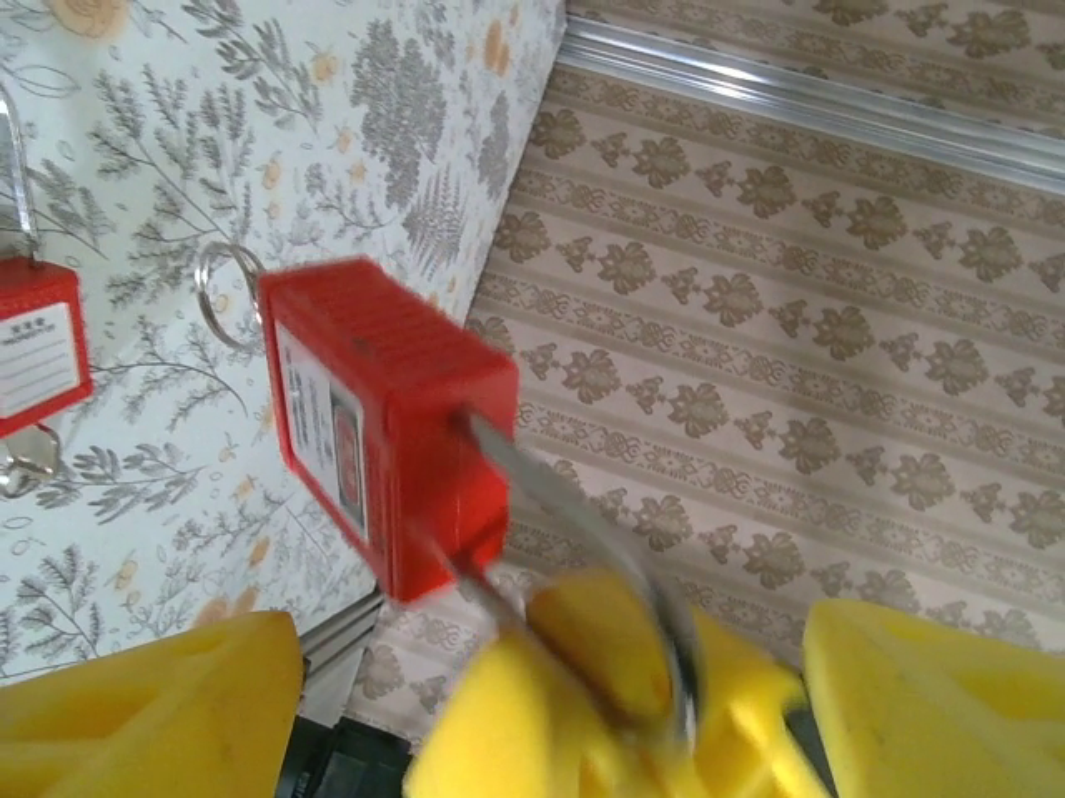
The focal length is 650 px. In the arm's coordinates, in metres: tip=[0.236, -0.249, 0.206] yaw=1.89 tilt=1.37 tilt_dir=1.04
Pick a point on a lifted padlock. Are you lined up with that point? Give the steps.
Lifted padlock: at (375, 424)
Where the gripper would land if lowered straight down: (550, 637)
Error right in the image ≈ 0.019 m, ignoring height (the point only appears left of the landing spot because of the viewpoint)
Error up in the image ≈ 0.014 m
Image right, in the arm's axes = (cos(yaw), sin(yaw)) = (cos(1.89), sin(1.89)) = (-0.314, 0.949)
Image up, in the arm's axes = (-sin(yaw), cos(yaw)) = (-0.949, -0.314)
Move = error right · image right + error up · image up = 0.019 · (-0.314, 0.949) + 0.014 · (-0.949, -0.314) = (-0.019, 0.014) m
Target = tip + move = (0.236, -0.249) + (-0.019, 0.014) = (0.217, -0.235) m
Distance to move = √((-0.019)² + 0.014²) = 0.024 m
Lined up (within 0.02 m)? 0.024 ≥ 0.02, so no
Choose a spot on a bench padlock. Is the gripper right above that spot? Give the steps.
Bench padlock: at (34, 358)
Where the gripper would land if lowered straight down: (550, 637)
Error right in the image ≈ 0.026 m, ignoring height (the point only appears left of the landing spot because of the viewpoint)
Error up in the image ≈ -0.081 m, ignoring height (the point only appears above the landing spot because of the viewpoint)
Image right, in the arm's axes = (cos(yaw), sin(yaw)) = (cos(1.89), sin(1.89)) = (-0.314, 0.949)
Image up, in the arm's axes = (-sin(yaw), cos(yaw)) = (-0.949, -0.314)
Move = error right · image right + error up · image up = 0.026 · (-0.314, 0.949) + (-0.081) · (-0.949, -0.314) = (0.069, 0.050) m
Target = tip + move = (0.236, -0.249) + (0.069, 0.050) = (0.305, -0.199) m
Distance to move = √(0.069² + 0.050²) = 0.085 m
Lined up (within 0.02 m)? 0.085 ≥ 0.02, so no
